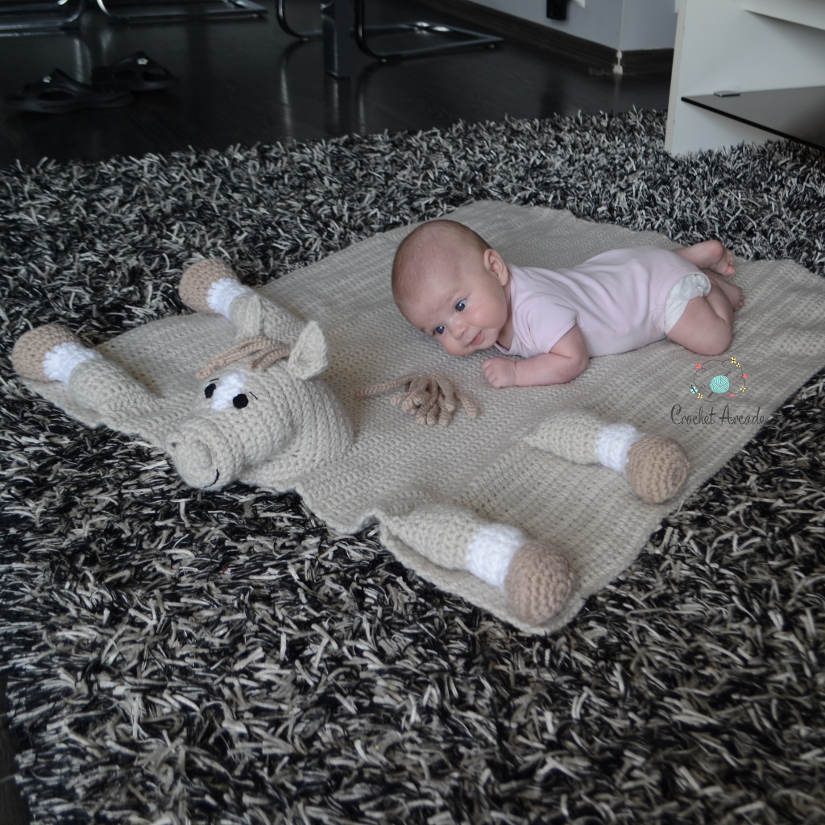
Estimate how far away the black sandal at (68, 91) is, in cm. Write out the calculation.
Endpoints: (8, 106), (129, 92)
Real size ≈ 34.5 cm
Size in the image = √((129 − 8)² + (106 − 92)²) = 122 px
Focal length ≈ 860 px
Distance = focal length × real size ÷ size in the image = 860 × 34.5 ÷ 122 = 243.2 cm
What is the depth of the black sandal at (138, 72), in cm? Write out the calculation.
Endpoints: (91, 81), (174, 77)
Real size ≈ 25.5 cm
Size in the image = √((174 − 91)² + (81 − 77)²) = 83 px
Distance = focal length × real size ÷ size in the image = 860 × 25.5 ÷ 83 = 264.2 cm
